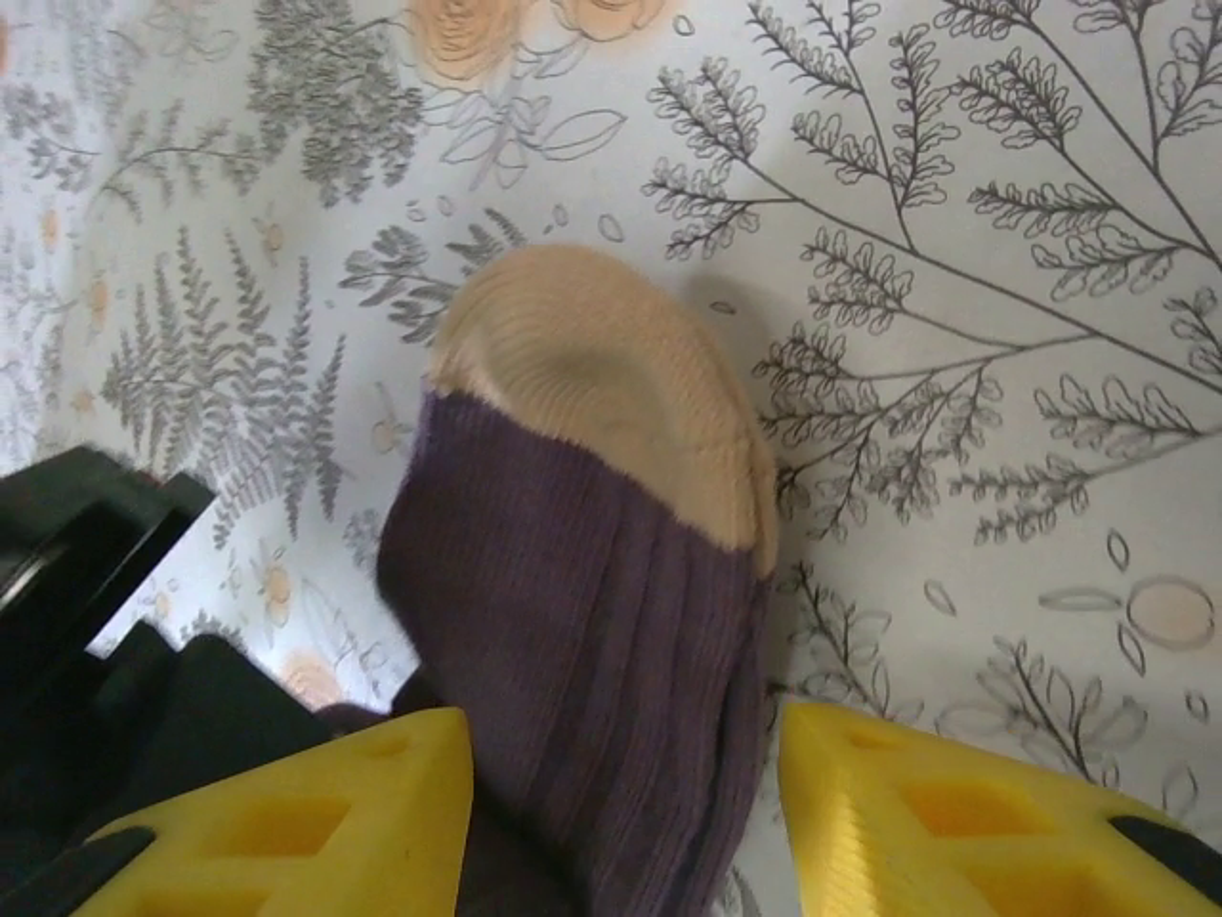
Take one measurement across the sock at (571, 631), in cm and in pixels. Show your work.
Real size ≈ 10.6 cm
Opposite edges: (555, 850), (599, 255)
Size in pixels = √((599 - 555)² + (850 - 255)²) = 597 px
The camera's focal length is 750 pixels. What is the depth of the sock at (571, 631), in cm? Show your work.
Distance = focal length × real size / size in pixels = 750 × 10.6 / 597 = 13.3 cm
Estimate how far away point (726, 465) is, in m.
0.11
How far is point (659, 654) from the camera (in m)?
0.12
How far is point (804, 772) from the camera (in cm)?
8.3
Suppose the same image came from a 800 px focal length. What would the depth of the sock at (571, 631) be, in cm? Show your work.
Distance = focal length × real size / size in pixels = 800 × 10.6 / 597 = 14.2 cm
